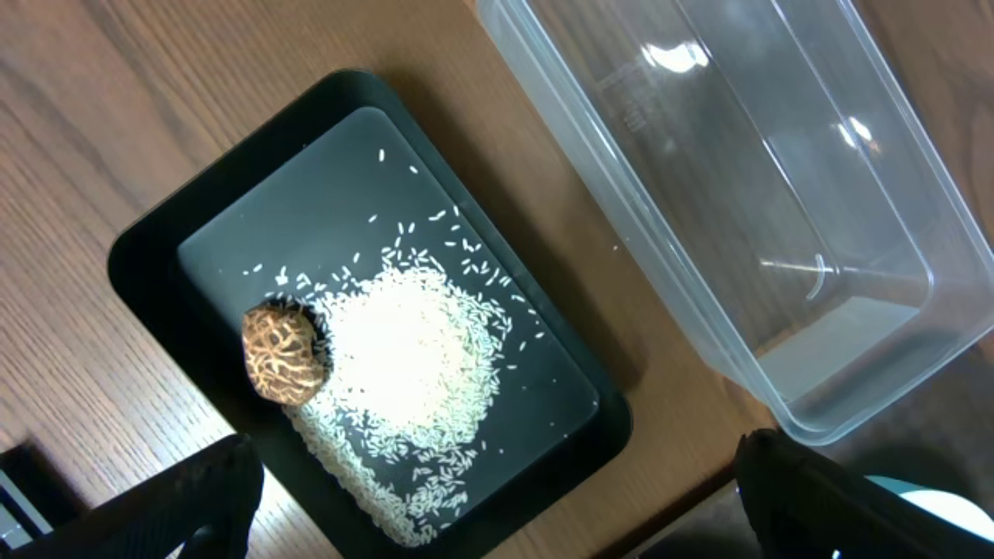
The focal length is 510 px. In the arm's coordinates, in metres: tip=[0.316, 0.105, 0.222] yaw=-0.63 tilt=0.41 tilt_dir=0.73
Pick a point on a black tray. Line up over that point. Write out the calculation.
Black tray: at (188, 284)
Spot straight below the gripper: (465, 312)
Offset right in the image ≈ -0.174 m
Offset up in the image ≈ 0.016 m
Image right, in the arm's axes = (cos(yaw), sin(yaw)) = (cos(-0.63), sin(-0.63)) = (0.808, -0.589)
Image up, in the arm's axes = (-sin(yaw), cos(yaw)) = (0.589, 0.808)
Move = offset right × image right + offset up × image up = -0.174 × (0.808, -0.589) + 0.016 × (0.589, 0.808) = (-0.131, 0.115) m
New position = tip + move = (0.316, 0.105) + (-0.131, 0.115) = (0.185, 0.220) m
Distance to move = √((-0.131)² + 0.115²) = 0.174 m
Lined up before the move (within 0.02 m)? 0.174 ≥ 0.02, so no
